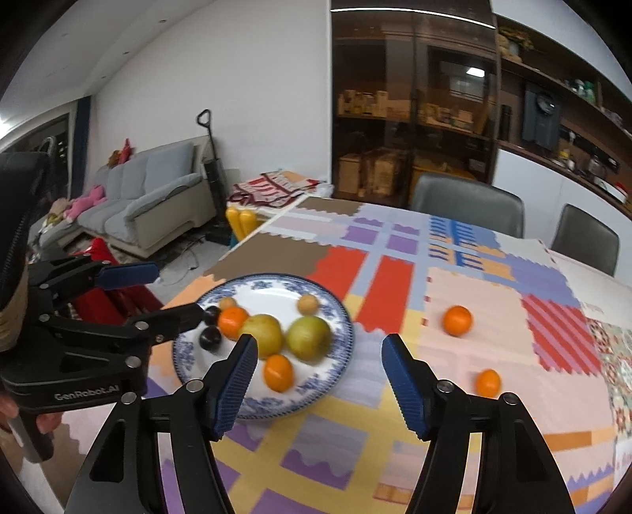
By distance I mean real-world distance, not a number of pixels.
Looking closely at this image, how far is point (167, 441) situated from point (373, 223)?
0.537 m

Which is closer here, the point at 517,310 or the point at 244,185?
the point at 517,310

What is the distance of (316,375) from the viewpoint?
229 millimetres

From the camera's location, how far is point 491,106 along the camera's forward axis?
721 mm

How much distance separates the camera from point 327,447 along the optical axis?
0.176m

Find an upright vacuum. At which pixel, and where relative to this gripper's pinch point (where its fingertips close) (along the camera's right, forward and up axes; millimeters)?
[214,173], offset (-814, 1510, 799)

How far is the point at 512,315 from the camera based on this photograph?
11.47 inches

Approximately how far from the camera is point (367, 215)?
0.571 metres

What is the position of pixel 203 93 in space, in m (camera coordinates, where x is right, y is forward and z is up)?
(-0.987, 1.468, 1.508)

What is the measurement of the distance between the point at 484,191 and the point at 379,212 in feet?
1.108

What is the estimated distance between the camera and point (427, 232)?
50.8cm

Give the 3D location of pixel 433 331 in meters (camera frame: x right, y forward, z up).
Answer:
(0.144, 0.282, -0.075)

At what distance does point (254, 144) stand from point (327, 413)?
1.867m

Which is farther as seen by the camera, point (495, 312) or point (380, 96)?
point (380, 96)

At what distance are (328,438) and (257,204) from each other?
124.7 centimetres

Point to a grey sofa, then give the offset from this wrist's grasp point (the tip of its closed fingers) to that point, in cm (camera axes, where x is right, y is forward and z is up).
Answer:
(151, 201), offset (-117.5, 121.4, 53.4)

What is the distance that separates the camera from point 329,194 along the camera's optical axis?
4.064 ft

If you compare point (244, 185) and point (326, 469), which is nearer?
point (326, 469)

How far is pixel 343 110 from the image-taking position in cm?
107.5
